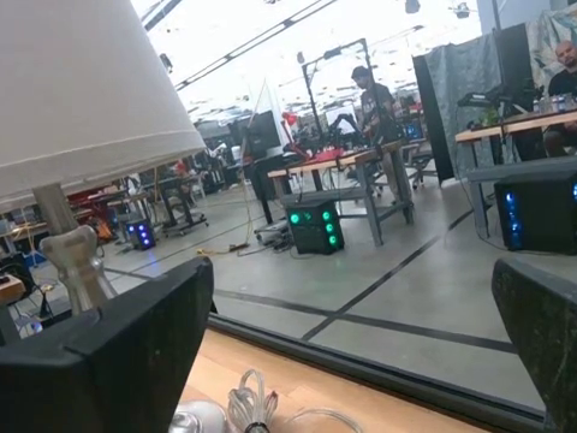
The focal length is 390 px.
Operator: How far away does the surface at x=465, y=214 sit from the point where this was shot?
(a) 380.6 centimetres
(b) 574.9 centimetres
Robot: (a)
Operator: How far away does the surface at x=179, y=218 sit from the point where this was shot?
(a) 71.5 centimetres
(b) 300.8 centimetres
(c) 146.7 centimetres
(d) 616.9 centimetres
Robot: (d)
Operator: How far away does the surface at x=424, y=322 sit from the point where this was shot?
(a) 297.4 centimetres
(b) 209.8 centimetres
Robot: (b)
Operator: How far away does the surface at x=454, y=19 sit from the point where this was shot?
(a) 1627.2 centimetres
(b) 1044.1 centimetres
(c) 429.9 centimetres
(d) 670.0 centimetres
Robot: (c)
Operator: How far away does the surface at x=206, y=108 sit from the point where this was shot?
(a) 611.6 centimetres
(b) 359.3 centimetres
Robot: (a)
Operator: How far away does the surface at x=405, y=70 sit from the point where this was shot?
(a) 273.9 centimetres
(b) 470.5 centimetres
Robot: (b)
